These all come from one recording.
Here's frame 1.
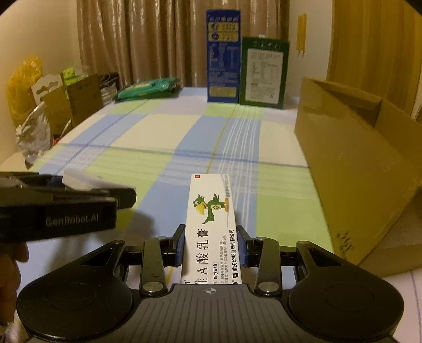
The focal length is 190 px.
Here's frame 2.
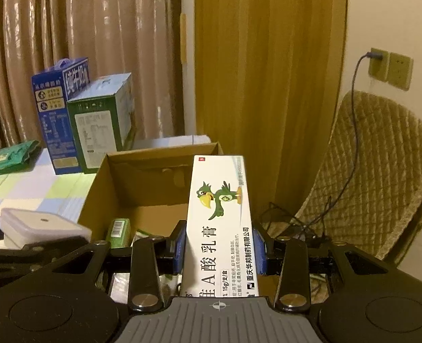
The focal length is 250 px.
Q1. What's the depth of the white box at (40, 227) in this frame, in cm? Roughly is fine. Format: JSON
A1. {"result_cm": 13}

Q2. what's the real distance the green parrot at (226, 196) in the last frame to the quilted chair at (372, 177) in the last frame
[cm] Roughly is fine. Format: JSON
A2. {"result_cm": 59}

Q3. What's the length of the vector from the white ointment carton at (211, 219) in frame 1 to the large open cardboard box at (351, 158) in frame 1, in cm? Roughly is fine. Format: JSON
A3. {"result_cm": 14}

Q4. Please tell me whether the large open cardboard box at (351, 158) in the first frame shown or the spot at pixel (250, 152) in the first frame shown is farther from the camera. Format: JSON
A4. {"result": "spot at pixel (250, 152) in the first frame shown"}

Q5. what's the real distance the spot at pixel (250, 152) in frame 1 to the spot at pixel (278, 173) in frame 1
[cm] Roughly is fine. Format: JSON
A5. {"result_cm": 7}

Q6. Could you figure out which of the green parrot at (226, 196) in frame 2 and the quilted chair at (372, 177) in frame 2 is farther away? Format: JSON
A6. {"result": "quilted chair"}

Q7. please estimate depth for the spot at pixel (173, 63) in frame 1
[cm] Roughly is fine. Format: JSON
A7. {"result_cm": 125}

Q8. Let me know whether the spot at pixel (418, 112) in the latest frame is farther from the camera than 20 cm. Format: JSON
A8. {"result": true}

